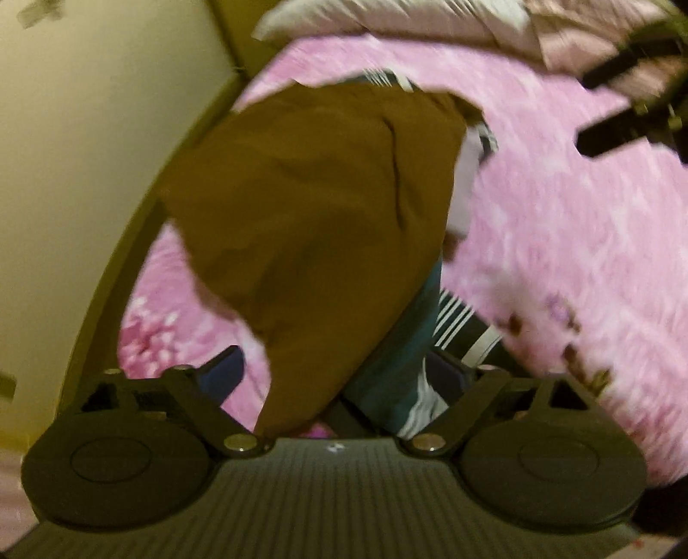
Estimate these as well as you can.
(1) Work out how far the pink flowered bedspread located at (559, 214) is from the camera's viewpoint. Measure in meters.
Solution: approximately 0.354 m
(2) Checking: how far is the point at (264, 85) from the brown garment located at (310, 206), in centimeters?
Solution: approximately 41.0 cm
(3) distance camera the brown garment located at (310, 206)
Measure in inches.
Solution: approximately 12.5 in
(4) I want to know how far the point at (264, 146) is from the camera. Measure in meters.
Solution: approximately 0.388 m
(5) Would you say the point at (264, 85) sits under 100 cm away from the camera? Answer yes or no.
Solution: yes
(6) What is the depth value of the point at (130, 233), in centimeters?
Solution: approximately 123.5 cm
